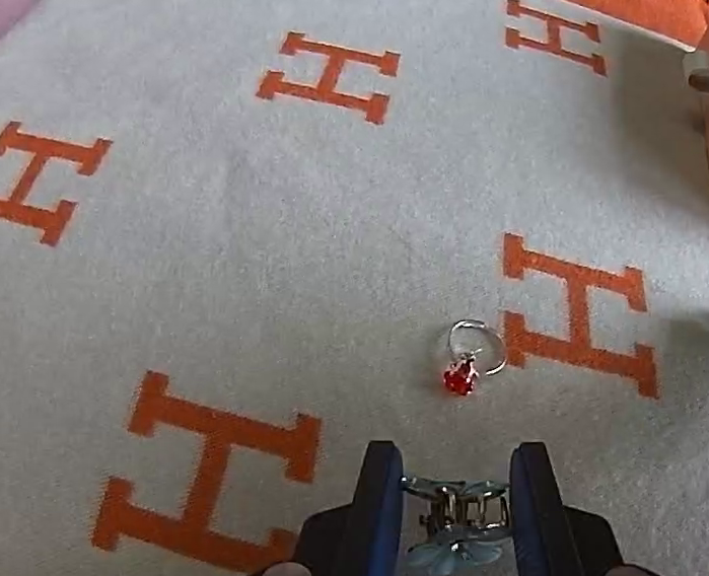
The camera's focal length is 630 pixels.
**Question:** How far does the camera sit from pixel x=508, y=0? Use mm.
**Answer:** 264 mm

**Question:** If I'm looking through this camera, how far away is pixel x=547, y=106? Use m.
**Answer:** 0.218 m

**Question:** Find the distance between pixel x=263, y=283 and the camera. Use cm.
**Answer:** 16.3 cm

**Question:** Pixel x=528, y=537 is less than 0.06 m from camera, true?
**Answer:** no

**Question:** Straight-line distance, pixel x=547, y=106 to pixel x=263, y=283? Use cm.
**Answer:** 12.8 cm

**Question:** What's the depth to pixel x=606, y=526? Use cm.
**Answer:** 8.6 cm

